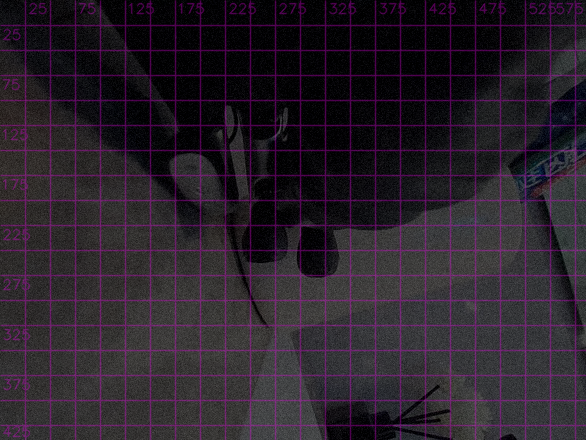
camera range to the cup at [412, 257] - 6.0 in
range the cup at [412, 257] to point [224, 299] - 4.0 in
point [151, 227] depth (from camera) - 2.9 in
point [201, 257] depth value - 4.1 in
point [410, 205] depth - 2.5 in
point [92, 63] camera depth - 2.6 in
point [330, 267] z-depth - 4.7 in
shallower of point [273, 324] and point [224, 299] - point [224, 299]
